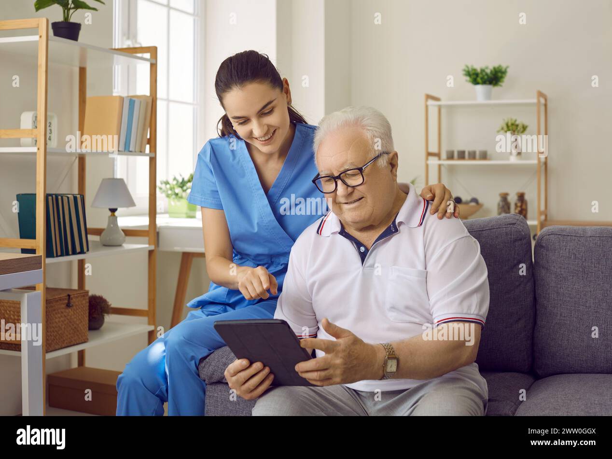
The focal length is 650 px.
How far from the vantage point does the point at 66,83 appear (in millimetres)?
2768

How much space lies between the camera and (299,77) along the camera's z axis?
414 centimetres

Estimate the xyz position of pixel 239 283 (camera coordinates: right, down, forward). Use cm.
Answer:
(-16, 13, 152)

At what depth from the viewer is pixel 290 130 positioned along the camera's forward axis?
6.23ft

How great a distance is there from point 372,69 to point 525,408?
3.52m

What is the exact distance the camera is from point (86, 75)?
286 cm

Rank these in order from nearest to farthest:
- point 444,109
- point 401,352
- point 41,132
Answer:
point 401,352 < point 41,132 < point 444,109

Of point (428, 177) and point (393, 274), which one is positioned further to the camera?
point (428, 177)

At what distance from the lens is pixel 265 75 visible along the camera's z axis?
1.71 m

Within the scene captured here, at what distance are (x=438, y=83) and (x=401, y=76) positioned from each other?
27cm

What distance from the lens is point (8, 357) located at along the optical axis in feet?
8.21

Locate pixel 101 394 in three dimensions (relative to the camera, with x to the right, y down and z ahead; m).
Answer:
(-0.82, 0.66, 2.60)

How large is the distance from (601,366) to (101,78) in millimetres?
2383

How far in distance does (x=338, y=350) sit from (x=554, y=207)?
11.4ft

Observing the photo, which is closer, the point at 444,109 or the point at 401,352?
the point at 401,352

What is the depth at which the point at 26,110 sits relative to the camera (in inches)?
101

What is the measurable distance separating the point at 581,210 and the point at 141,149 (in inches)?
115

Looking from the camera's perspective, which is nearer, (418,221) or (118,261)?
(418,221)

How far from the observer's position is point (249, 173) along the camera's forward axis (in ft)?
6.16

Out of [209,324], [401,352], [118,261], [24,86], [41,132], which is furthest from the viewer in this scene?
[118,261]

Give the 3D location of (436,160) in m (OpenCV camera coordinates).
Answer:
(0.84, -0.44, 4.17)

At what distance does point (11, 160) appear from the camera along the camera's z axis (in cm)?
249

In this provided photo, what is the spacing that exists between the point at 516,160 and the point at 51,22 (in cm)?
279
